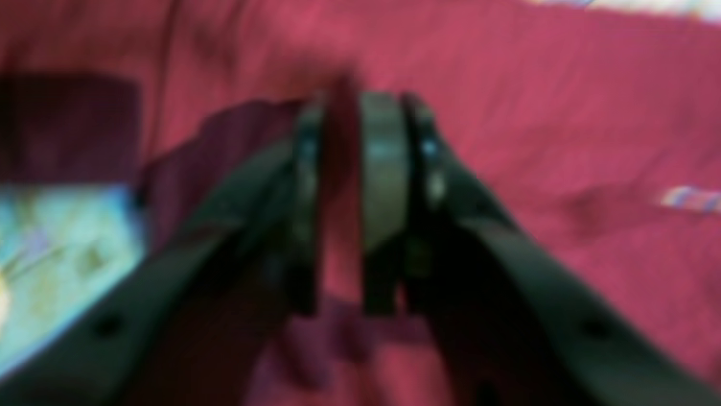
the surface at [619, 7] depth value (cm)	21.0
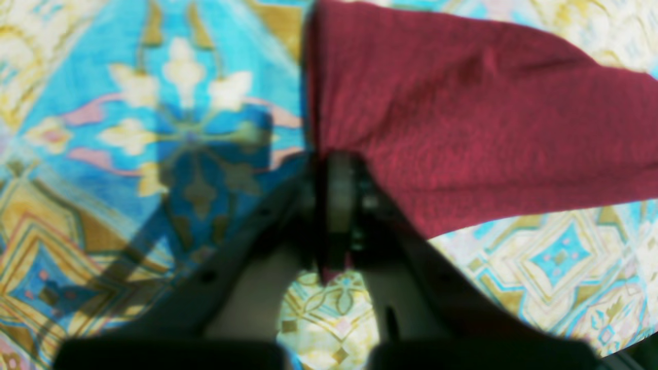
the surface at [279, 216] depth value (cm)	8.1
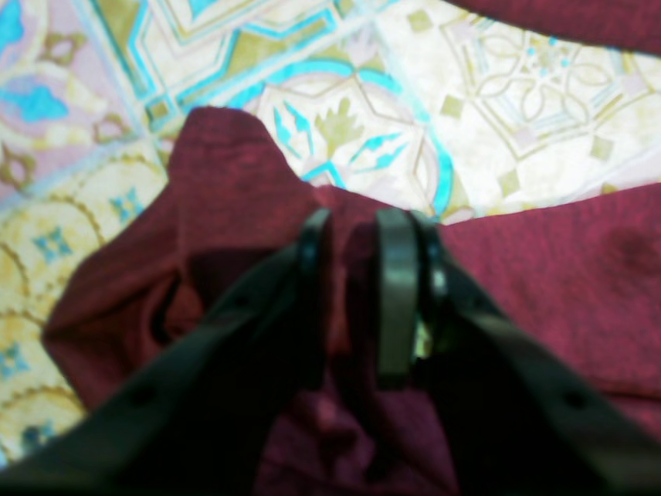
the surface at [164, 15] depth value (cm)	15.9
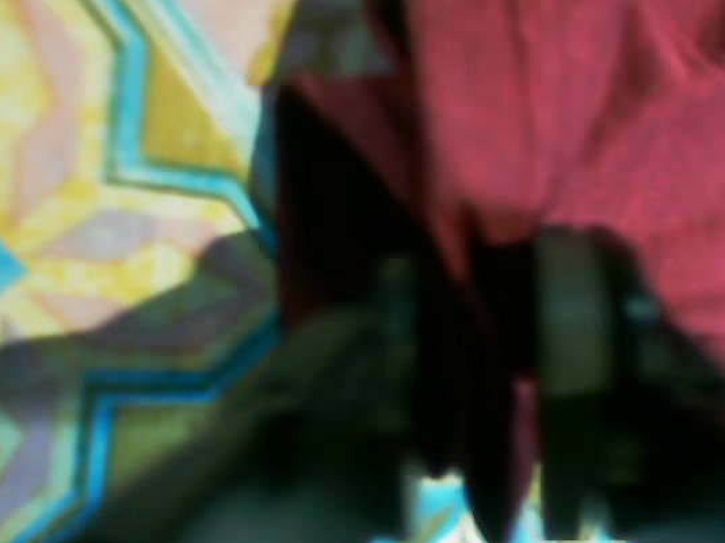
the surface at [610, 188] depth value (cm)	14.3
